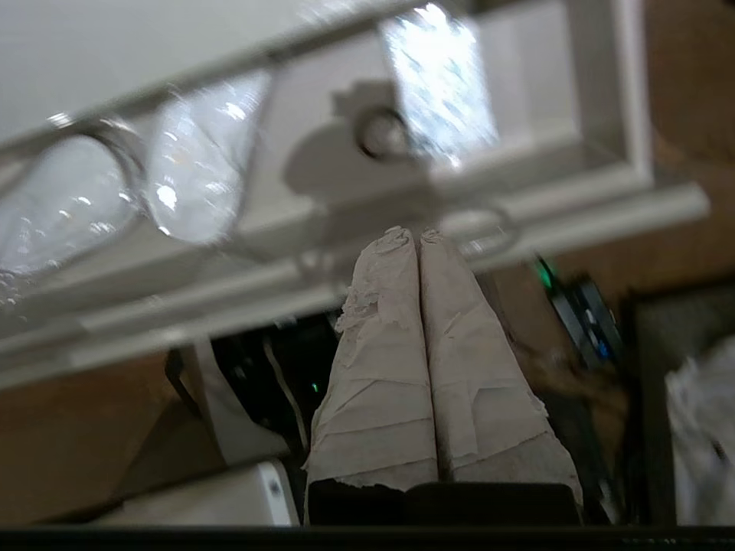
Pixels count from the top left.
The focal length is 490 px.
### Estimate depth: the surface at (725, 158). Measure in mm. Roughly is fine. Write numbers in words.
One thousand twenty-five millimetres

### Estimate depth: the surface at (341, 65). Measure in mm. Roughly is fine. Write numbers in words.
Five hundred seventy-eight millimetres

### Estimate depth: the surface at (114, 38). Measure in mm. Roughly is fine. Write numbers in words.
Three hundred eighty-nine millimetres

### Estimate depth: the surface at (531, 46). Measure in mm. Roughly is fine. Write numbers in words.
Five hundred fifty-six millimetres

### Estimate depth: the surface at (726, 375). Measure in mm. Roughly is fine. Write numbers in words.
Nine hundred two millimetres

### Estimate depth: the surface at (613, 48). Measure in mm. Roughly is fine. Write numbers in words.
Four hundred forty-one millimetres

